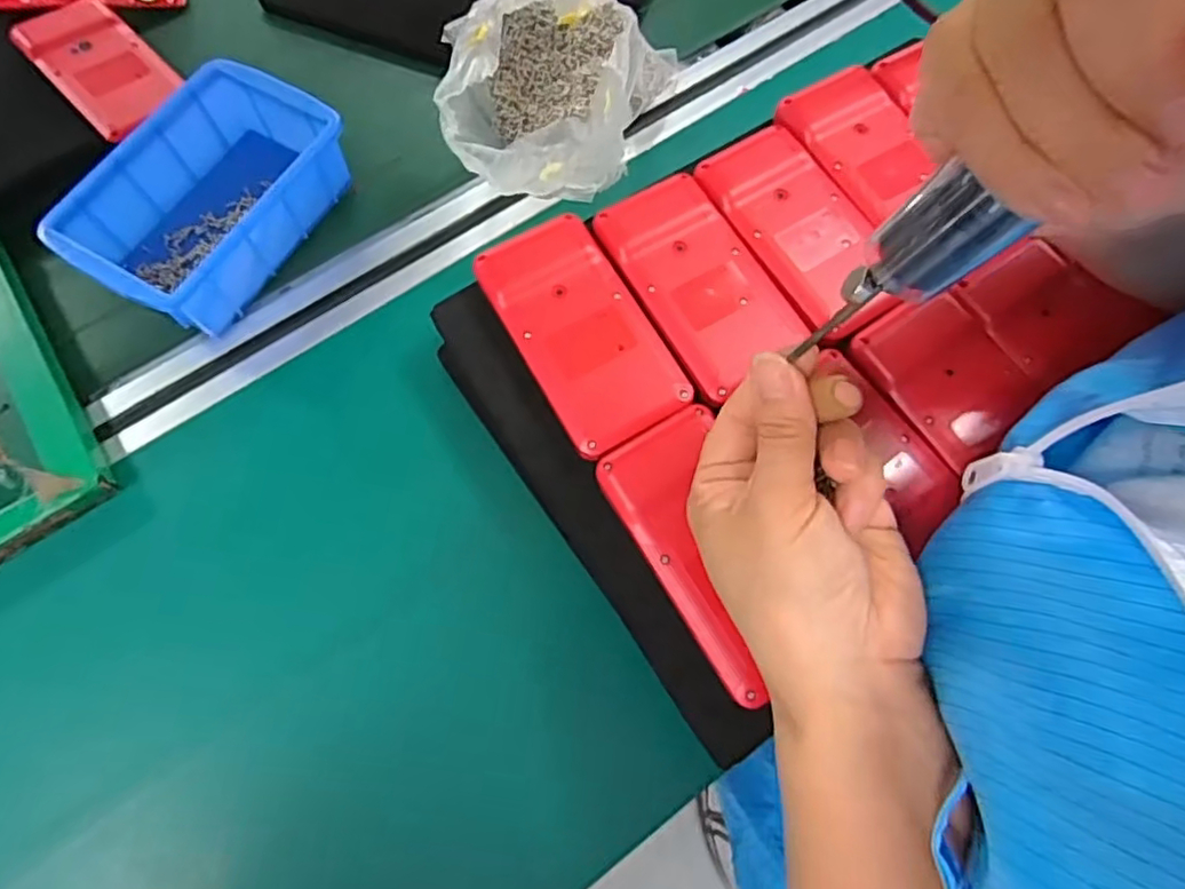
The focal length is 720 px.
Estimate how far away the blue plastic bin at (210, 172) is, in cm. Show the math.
Endpoints: (294, 86), (118, 294)
Real span: about 15.5 cm
Span in pixels = sqrt((294 - 118)^2 + (294 - 86)^2) = 272 px
Distance = focal length * real span / span in pixels = 720 * 15.5 / 272 = 41.0 cm
